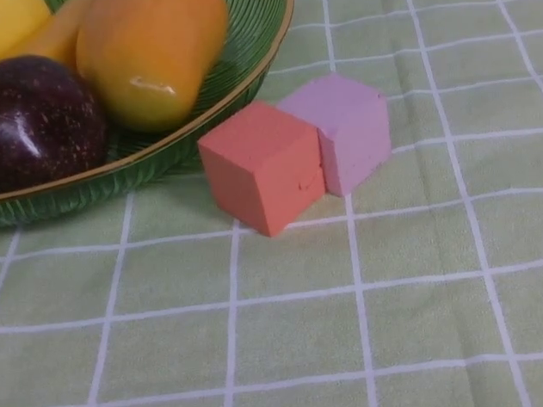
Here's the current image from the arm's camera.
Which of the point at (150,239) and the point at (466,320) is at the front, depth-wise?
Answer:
the point at (466,320)
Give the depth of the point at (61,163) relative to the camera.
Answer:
31.4 cm
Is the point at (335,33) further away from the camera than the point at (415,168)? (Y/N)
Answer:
Y
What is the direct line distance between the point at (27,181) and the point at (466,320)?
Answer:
17.5 cm
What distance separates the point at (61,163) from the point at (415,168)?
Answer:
14.5 cm
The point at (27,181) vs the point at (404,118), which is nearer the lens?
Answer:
the point at (27,181)
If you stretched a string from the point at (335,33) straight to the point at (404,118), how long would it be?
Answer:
8.9 cm
